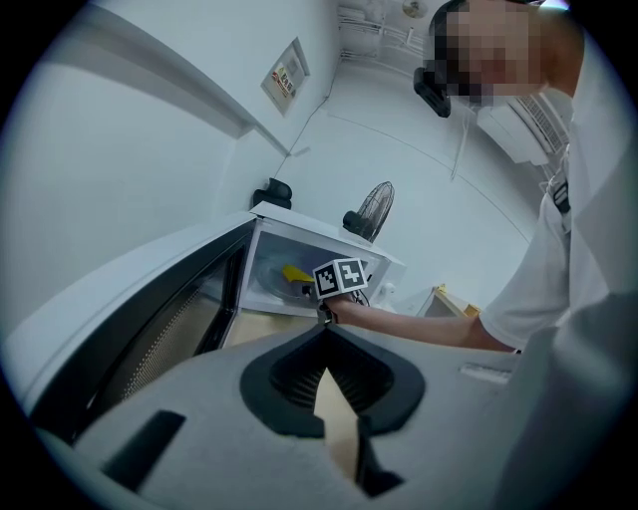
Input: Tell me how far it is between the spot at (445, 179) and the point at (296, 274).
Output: 198 cm
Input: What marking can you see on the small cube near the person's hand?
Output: It has black-and-white square patterns on its faces.
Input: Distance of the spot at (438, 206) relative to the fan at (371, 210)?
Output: 100 cm
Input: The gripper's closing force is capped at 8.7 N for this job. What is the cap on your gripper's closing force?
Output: 8.7 N
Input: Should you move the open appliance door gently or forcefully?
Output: Gently
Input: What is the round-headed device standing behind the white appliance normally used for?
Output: Cooling
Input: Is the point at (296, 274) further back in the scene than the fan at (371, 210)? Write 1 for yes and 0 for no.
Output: 0
